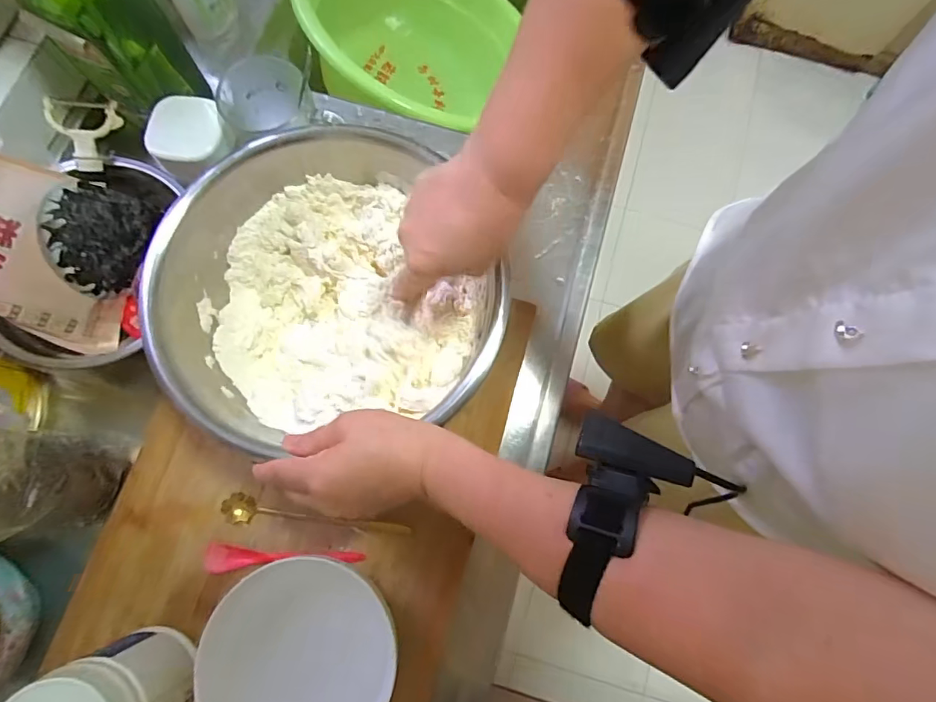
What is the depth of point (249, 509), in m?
0.442
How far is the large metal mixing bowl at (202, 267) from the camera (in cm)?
44.6
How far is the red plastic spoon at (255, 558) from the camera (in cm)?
44.3
